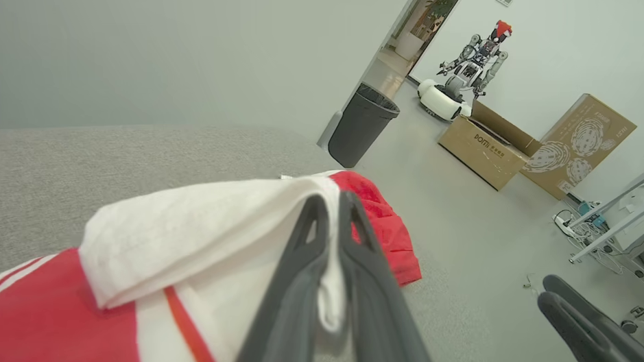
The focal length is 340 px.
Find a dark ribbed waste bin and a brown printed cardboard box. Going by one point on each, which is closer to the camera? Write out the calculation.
Dark ribbed waste bin: at (369, 112), depth: about 127.2 cm
Brown printed cardboard box: at (592, 129), depth: about 285.1 cm
Comparison: 127.2 < 285.1
Closer: dark ribbed waste bin
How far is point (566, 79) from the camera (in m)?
3.08
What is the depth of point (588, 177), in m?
3.09
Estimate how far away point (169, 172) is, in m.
0.35
